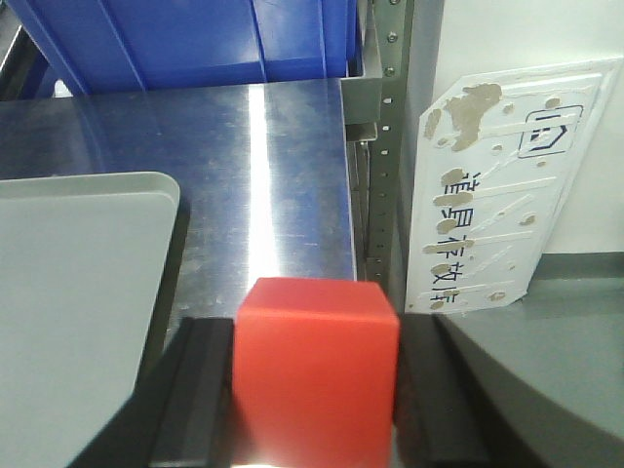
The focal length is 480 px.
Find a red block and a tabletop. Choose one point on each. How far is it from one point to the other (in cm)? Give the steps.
Red block: pixel (314, 376), depth ≈ 9.3 cm
Tabletop: pixel (262, 185), depth ≈ 41.1 cm
Gap across the image ≈ 7.3 cm
Depth gap = 41.1 − 9.3 = 31.8 cm
Straight-line distance = √(gap across the image² + depth gap²) = √(7.3² + 31.8²) = 32.6 cm
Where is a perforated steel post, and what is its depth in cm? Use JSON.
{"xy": [388, 146], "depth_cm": 75.5}
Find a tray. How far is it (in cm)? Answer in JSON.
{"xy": [77, 292], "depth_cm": 35.3}
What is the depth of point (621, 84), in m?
0.785
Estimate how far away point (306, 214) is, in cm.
38.6
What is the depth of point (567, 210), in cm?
101.0
